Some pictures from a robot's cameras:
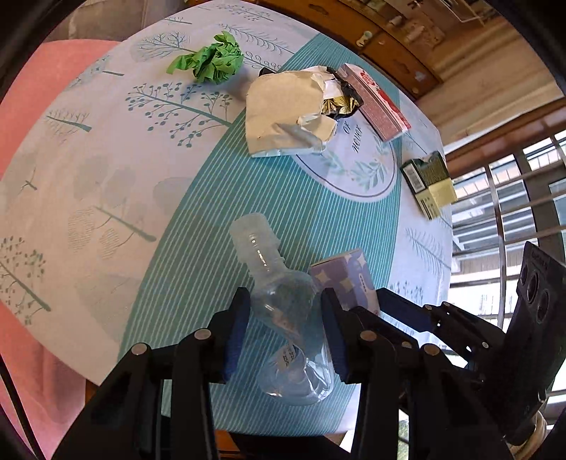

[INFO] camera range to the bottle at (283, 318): 12 cm.
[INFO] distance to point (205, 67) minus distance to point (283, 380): 5 cm.
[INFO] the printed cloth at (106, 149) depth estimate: 13 cm.
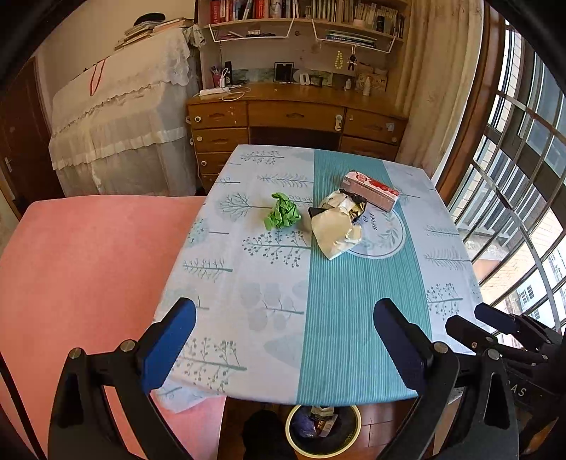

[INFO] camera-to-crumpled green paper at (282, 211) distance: 41 cm.
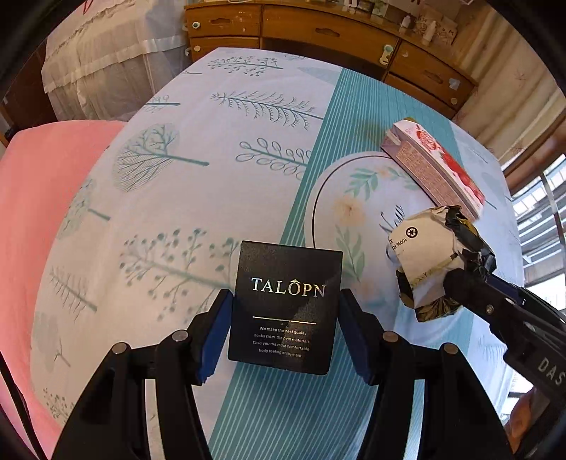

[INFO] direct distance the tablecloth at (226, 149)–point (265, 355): 18 cm.
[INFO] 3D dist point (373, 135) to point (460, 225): 17 cm.
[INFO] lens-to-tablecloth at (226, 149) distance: 19 cm.
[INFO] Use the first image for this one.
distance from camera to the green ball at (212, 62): 15 cm.
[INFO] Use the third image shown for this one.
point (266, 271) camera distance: 12 cm.
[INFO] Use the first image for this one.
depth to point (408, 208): 27 cm.
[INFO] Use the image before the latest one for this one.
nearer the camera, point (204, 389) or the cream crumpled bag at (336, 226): Point (204, 389).
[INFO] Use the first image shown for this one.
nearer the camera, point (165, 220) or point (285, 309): Point (285, 309).
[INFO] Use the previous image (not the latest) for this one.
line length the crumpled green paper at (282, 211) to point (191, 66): 123 cm.
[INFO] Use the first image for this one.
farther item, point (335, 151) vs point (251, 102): Point (335, 151).
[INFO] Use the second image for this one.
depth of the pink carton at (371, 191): 46 cm.
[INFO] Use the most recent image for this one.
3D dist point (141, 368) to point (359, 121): 30 cm.
